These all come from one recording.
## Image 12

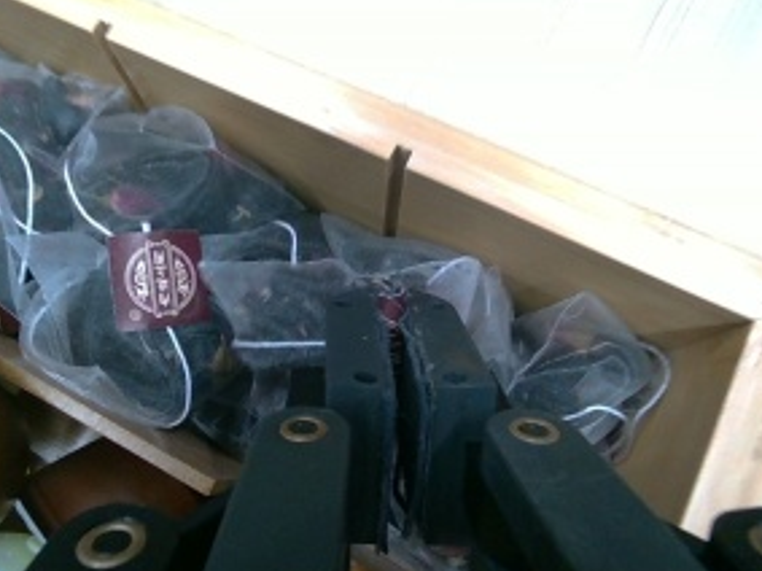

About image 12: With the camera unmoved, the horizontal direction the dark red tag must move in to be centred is right.
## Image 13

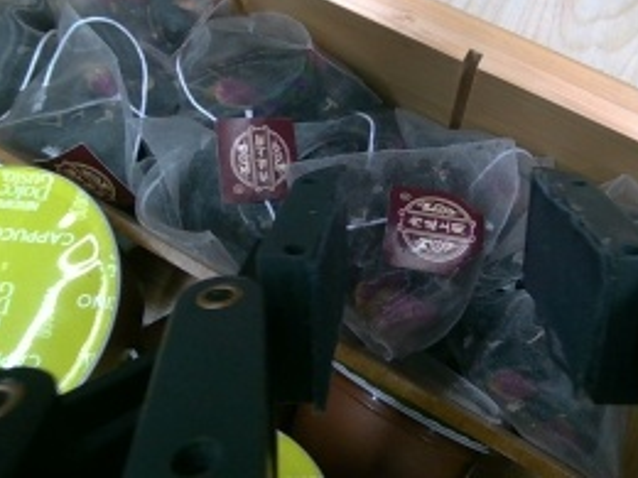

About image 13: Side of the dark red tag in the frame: right.
